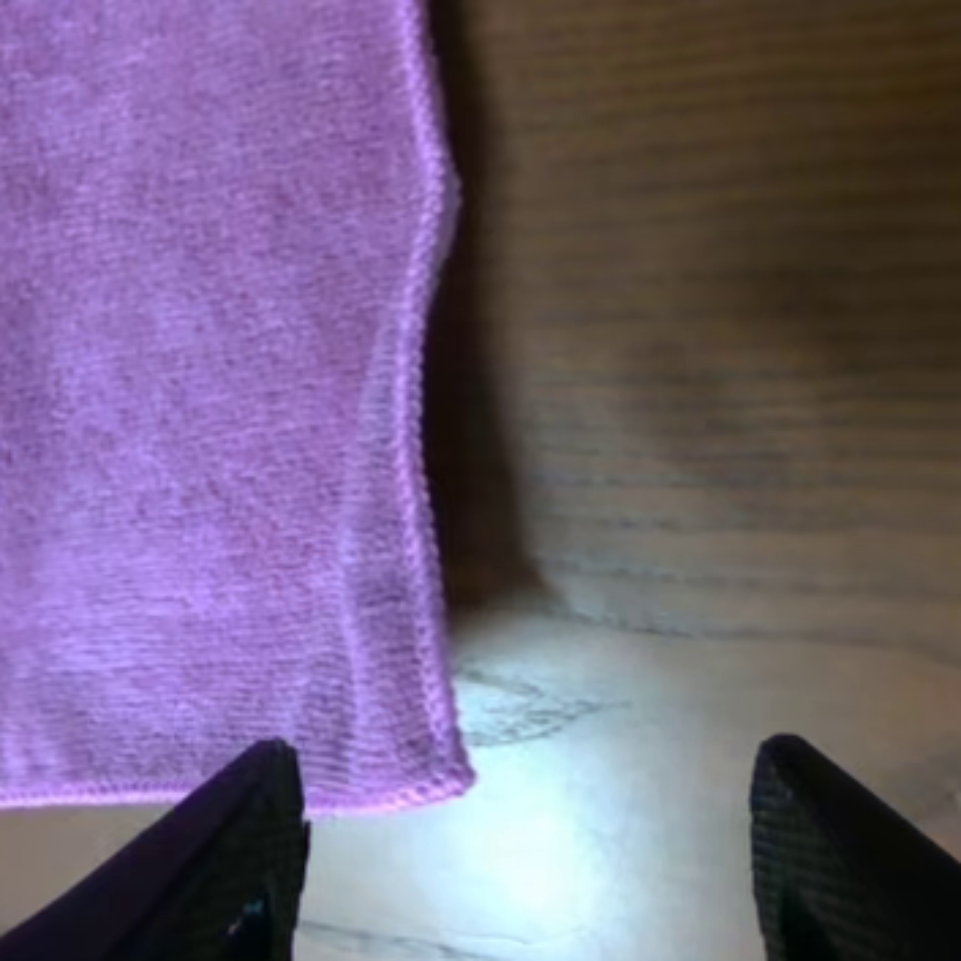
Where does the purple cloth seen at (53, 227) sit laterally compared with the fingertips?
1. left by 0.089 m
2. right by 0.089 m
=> 1
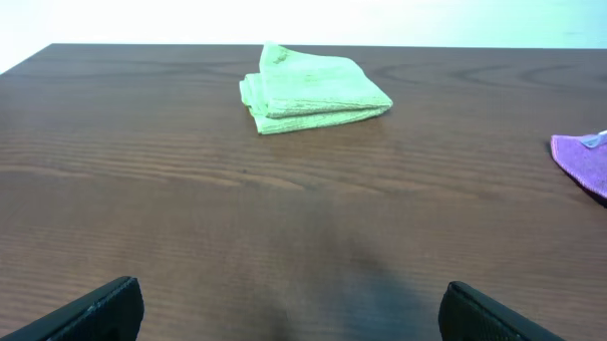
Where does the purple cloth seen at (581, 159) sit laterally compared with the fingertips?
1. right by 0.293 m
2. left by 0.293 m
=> 1
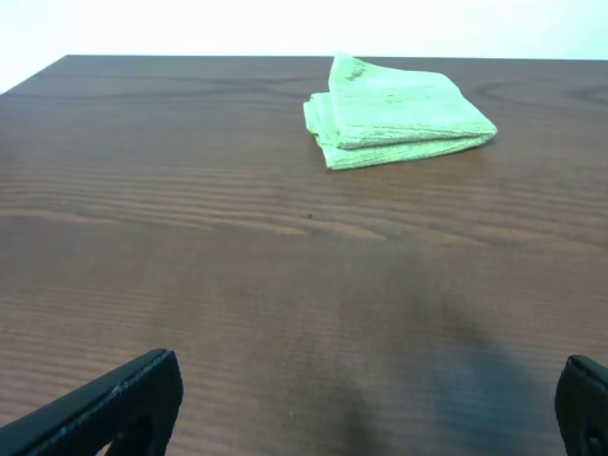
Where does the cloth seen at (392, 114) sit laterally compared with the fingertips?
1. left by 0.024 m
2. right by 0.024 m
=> 2
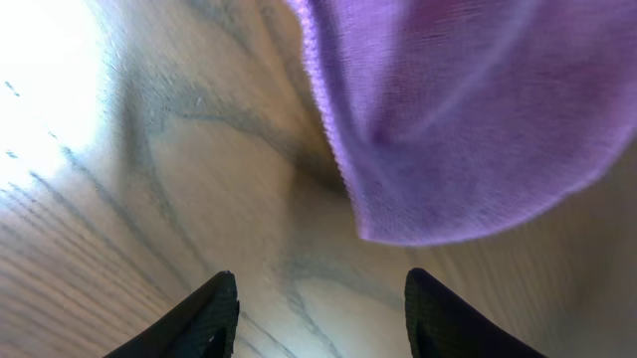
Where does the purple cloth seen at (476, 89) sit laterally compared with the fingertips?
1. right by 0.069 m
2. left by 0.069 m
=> 1
